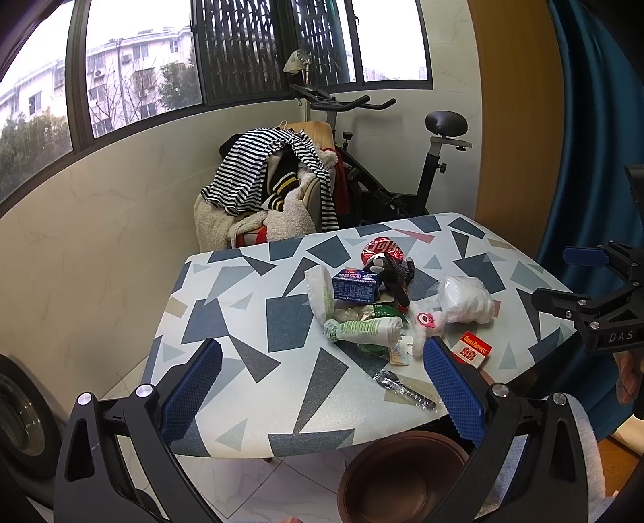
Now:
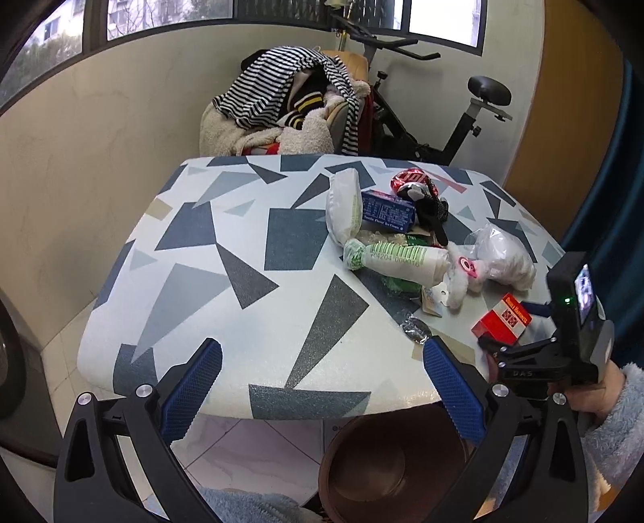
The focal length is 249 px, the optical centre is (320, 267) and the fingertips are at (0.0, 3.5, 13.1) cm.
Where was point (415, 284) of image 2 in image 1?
[380, 346]
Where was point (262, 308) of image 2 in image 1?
[270, 381]
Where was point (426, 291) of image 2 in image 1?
[392, 347]
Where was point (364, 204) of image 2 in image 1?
[336, 287]
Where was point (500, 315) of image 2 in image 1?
[458, 353]
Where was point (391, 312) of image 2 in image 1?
[366, 369]
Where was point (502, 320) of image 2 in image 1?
[460, 357]
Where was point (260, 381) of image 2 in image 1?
[275, 431]
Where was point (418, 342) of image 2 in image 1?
[388, 388]
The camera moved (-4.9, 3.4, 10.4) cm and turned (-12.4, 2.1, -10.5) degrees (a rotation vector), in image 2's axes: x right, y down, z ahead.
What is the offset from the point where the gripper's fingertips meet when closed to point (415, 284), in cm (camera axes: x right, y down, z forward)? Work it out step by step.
Same point in image 1: (380, 346)
Lens distortion: small
Corrected for the turn = (380, 346) rotated by (12.4, -2.1, 10.5) degrees = (358, 298)
Shift in x = 358 - 415 = -57 px
Pixels from centre = 358 - 320 = 38 px
Depth = (focal length × move right - pixels from centre × move ahead) / shift = (249 × (-4.9) - 38 × 10.4) / (-57) = (-1220.1 - 395.2) / (-57) = -1615.3 / (-57) = 28.3 cm
Right of the camera ≈ 11.5 cm
Down from the camera ≈ 2.1 cm
Offset = (right, down, depth) - fingertips = (11.5, 2.1, 28.3) - (0.0, 3.5, 13.1) = (11.5, -1.4, 15.2) cm
Between the fingers? no
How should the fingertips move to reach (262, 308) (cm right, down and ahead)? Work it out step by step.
Same point in image 1: (270, 381)
Lens distortion: too large to triangulate
Depth ≈ 28.1 cm
Right of the camera ≈ -6.7 cm
Down from the camera ≈ 4.7 cm
Offset = (right, down, depth) - fingertips = (-6.7, 4.7, 28.1) - (0.0, 3.5, 13.1) = (-6.7, 1.2, 15.0) cm
Between the fingers? no
